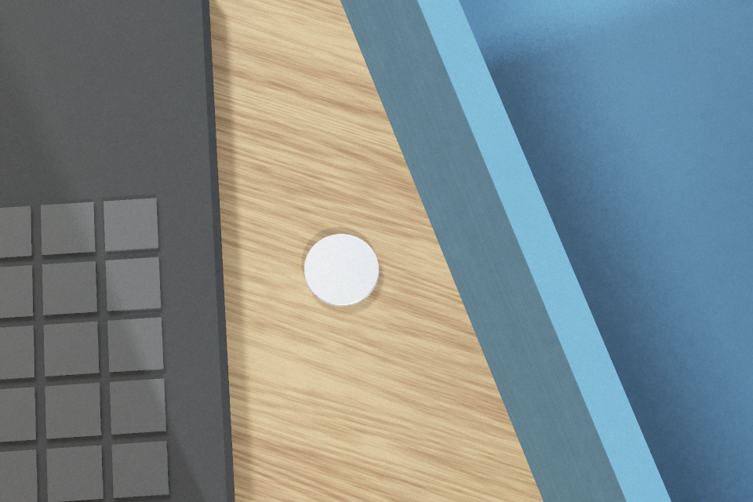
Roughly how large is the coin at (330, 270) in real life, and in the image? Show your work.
Physical span ≈ 2.3 cm
Opposite edges: (303, 270), (378, 270)
Span in pixels = 378 - 303 = 75 px
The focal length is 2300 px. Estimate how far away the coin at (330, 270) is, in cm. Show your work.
Depth = focal length · physical span / span in pixels = 2300 · 2.3 / 75 = 70.5 cm
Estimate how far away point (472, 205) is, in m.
0.625
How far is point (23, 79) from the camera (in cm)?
71.0
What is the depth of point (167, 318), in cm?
68.5
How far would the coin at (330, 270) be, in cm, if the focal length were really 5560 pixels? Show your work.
Depth = focal length · physical span / span in pixels = 5560 · 2.3 / 75 = 170.5 cm
